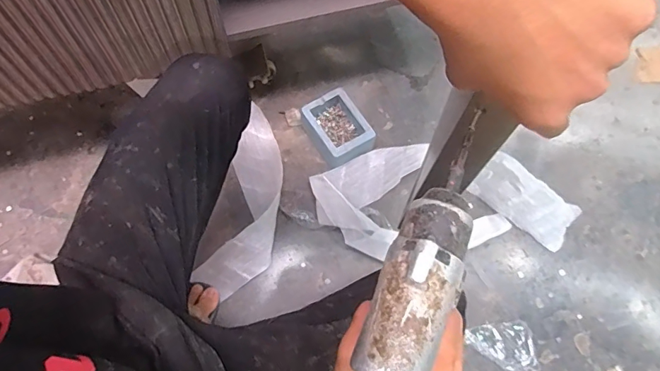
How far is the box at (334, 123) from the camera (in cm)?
89.8
